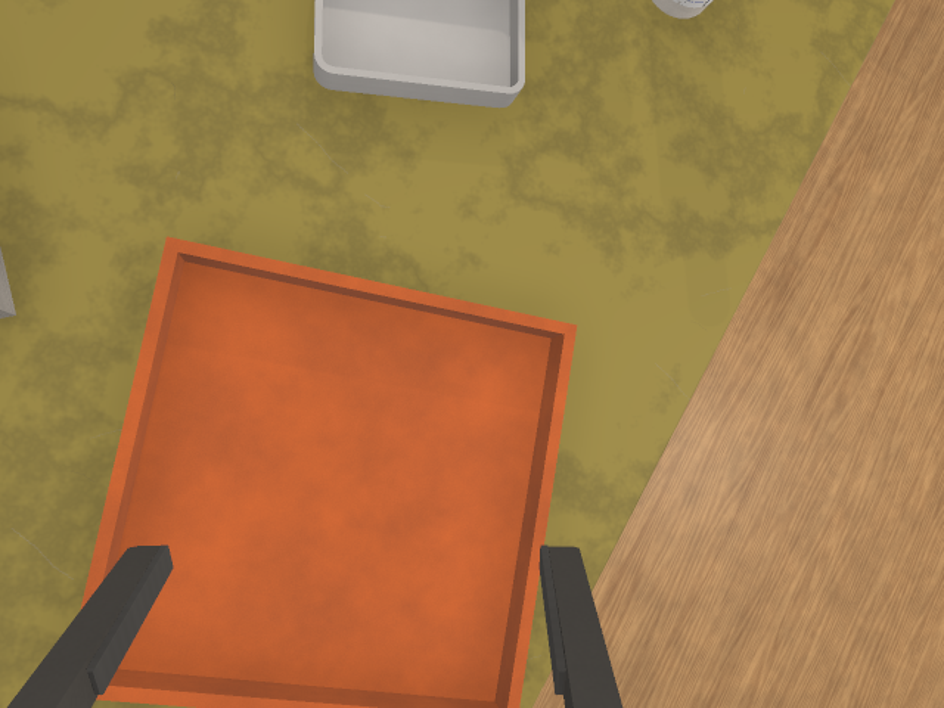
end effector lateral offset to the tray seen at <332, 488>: Left by 6.2 cm.
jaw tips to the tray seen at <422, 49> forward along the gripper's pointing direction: 40.4 cm.
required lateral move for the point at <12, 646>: Left.
